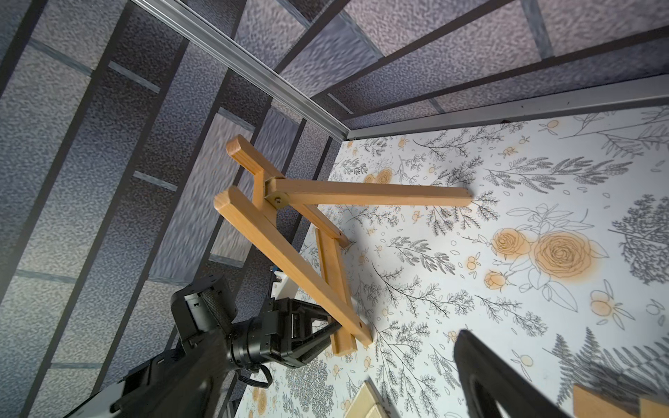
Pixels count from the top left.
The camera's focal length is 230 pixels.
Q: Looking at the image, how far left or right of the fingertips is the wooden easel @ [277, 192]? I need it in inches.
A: Left 2.2 inches
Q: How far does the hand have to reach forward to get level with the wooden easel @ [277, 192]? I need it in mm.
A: 132 millimetres
